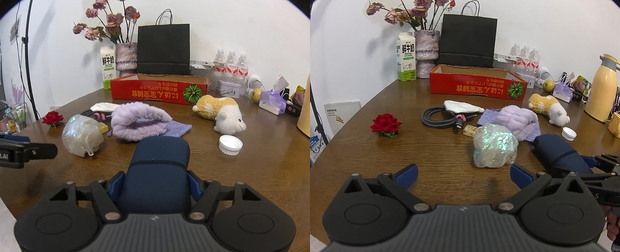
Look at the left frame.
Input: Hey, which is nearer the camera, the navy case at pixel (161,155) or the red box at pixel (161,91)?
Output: the navy case
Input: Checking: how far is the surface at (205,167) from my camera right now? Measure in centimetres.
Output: about 19.4 centimetres
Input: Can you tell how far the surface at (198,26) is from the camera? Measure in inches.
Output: about 21.9 inches
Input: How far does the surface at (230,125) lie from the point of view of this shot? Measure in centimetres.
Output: about 24.5 centimetres
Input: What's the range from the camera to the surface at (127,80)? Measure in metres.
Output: about 0.447 metres
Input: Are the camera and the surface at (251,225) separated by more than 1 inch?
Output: yes
